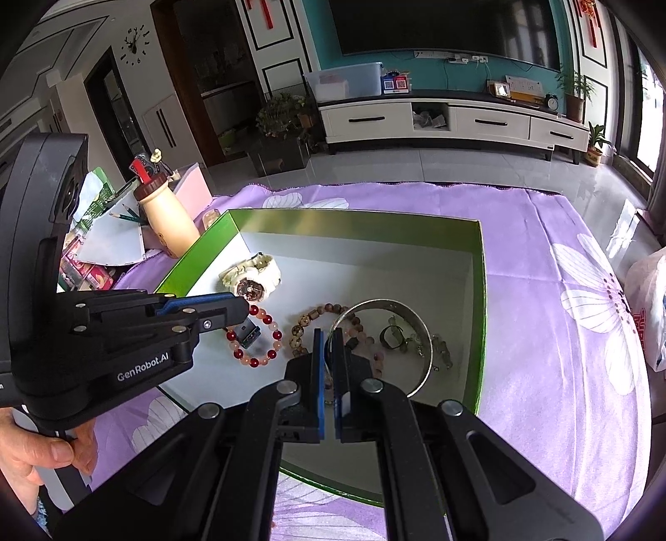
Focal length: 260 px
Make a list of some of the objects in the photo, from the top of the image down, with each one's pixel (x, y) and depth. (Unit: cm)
1. clear plastic storage bin: [363, 80]; 126.7 cm
2. white tv cabinet: [470, 117]; 122.6 cm
3. green potted plant: [282, 147]; 153.9 cm
4. beige bottle: [170, 221]; 34.7 cm
5. green box: [434, 266]; 23.1 cm
6. brown bead bracelet: [356, 331]; 21.5 cm

